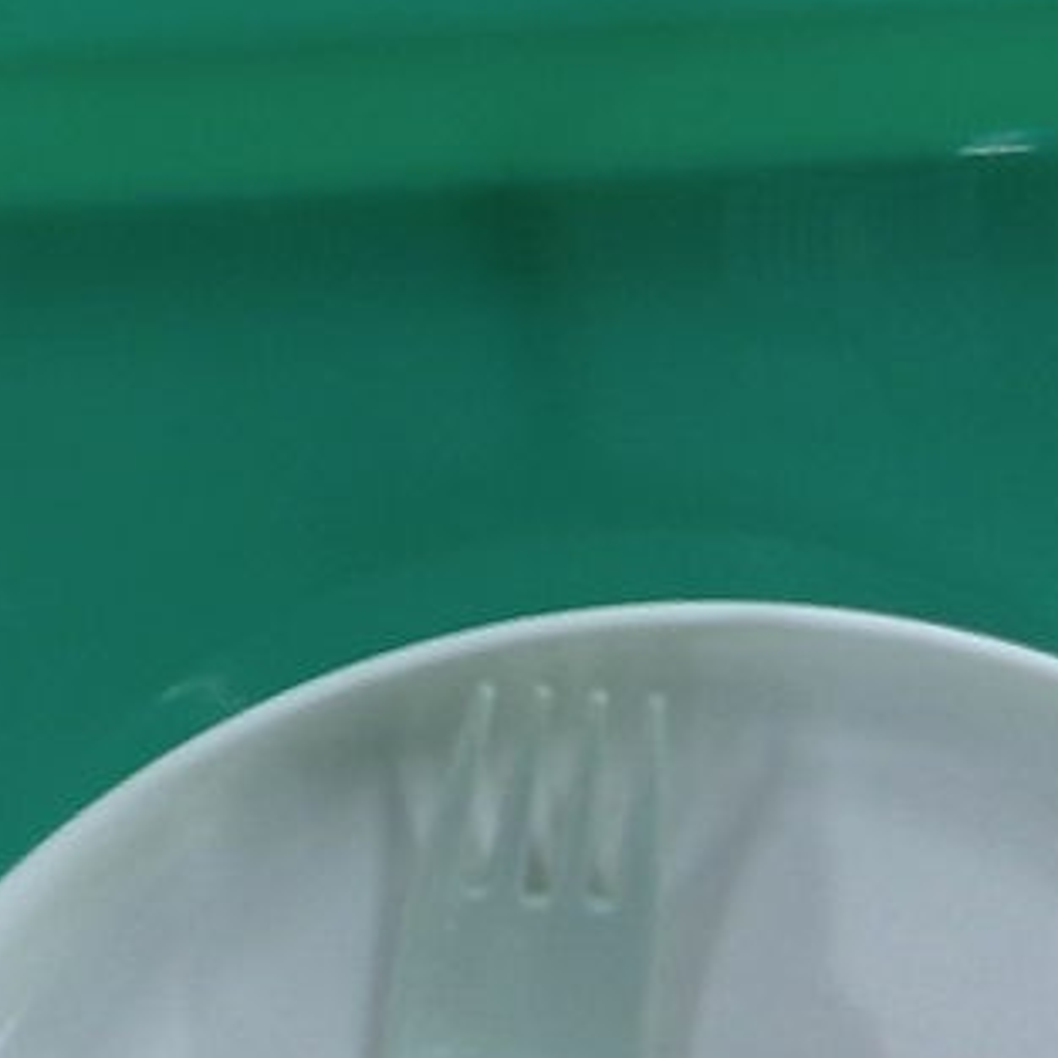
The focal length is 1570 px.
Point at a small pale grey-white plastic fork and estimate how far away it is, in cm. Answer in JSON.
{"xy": [522, 965], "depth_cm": 15.3}
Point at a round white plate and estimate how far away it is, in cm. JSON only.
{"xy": [1008, 931], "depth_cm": 15.3}
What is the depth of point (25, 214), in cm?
15.7
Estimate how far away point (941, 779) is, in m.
0.151
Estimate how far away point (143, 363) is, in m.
0.159
